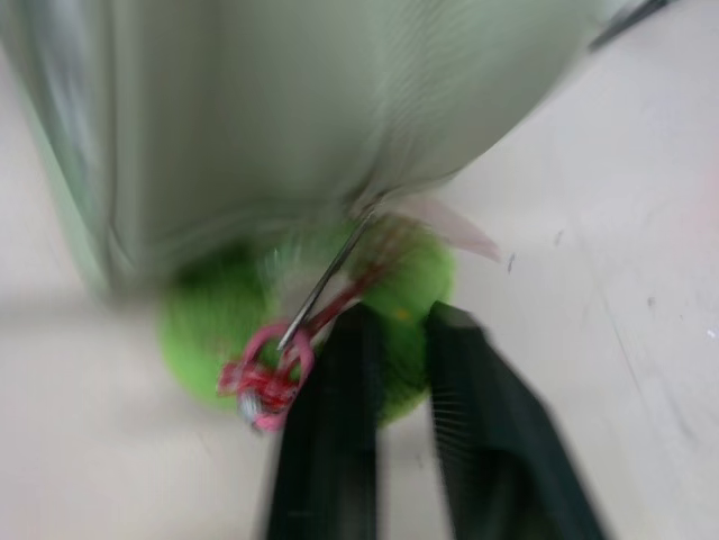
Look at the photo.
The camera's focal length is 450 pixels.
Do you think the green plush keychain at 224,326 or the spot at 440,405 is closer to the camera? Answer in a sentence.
Of the two, the green plush keychain at 224,326 and the spot at 440,405, the one nearest the camera is the spot at 440,405.
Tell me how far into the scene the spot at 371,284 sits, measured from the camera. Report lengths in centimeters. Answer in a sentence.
The range from the camera to the spot at 371,284 is 10.0 centimeters.
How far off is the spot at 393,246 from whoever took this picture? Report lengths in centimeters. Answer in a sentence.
The distance between the lens and the spot at 393,246 is 10.2 centimeters.
